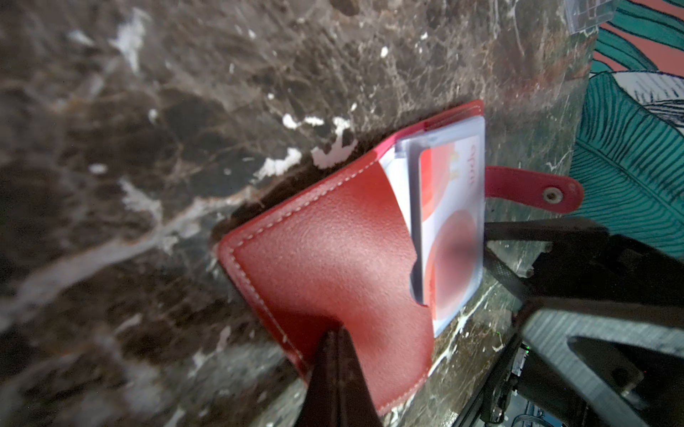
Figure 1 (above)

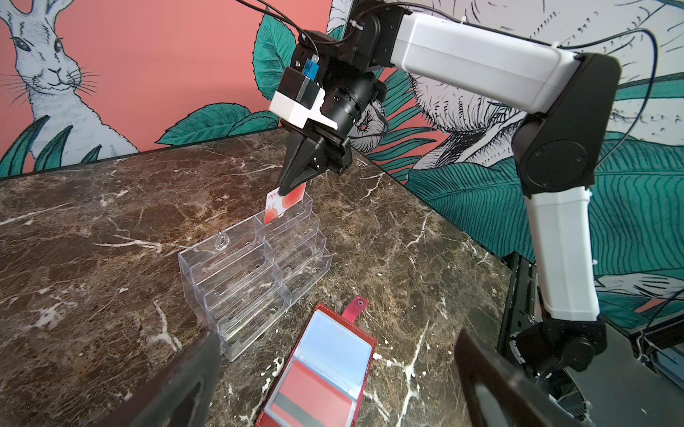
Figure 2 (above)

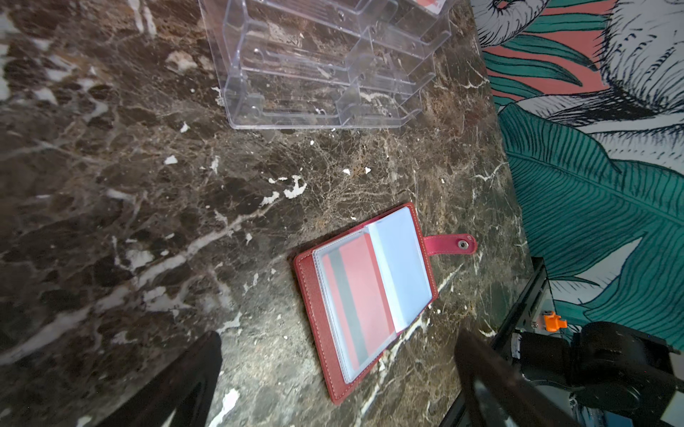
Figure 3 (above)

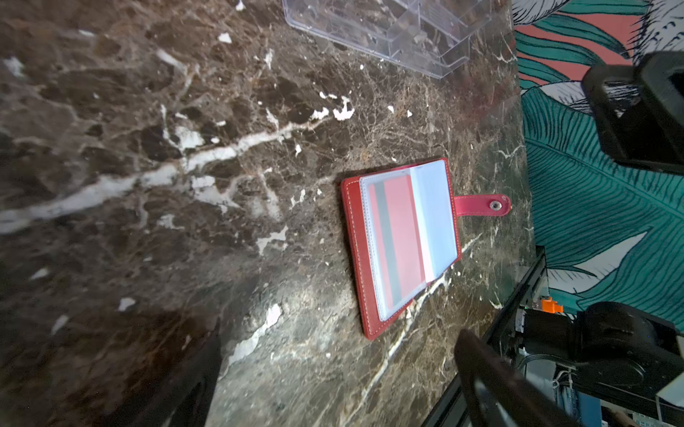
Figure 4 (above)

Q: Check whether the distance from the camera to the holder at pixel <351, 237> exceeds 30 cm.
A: No.
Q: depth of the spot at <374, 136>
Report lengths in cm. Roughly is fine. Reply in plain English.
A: Approximately 19 cm.
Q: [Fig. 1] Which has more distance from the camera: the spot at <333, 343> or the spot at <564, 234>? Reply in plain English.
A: Probably the spot at <564, 234>.
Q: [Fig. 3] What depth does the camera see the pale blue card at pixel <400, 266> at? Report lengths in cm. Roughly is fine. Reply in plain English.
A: The depth is 23 cm.
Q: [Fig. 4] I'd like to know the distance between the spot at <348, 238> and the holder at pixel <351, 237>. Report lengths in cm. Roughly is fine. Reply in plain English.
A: Estimated: 1 cm.
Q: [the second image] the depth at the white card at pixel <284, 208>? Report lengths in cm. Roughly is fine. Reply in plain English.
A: 35 cm, roughly.
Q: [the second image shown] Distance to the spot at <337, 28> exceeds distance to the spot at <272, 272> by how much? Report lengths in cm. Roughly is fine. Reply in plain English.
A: It's 32 cm deeper.
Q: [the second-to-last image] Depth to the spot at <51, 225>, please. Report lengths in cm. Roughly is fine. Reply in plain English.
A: 10 cm or so.
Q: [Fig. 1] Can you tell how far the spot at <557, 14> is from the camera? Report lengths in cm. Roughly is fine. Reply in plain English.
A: Roughly 23 cm.
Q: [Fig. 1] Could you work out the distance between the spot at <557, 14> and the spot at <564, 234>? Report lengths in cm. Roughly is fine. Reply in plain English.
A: About 22 cm.
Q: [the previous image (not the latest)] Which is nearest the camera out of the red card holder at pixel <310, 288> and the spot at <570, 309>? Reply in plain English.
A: It's the red card holder at pixel <310, 288>.
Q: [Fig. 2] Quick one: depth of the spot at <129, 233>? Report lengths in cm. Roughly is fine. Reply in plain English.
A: That's 36 cm.
